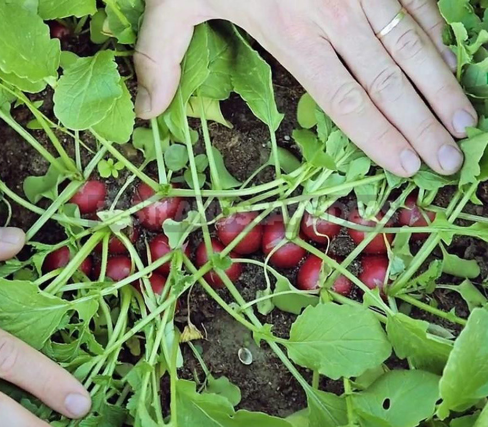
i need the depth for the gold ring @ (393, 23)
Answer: 50.1 cm from the camera.
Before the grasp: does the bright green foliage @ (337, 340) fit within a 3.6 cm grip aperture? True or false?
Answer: false
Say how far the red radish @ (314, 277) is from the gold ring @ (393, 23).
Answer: Roughly 13.2 cm in a straight line.
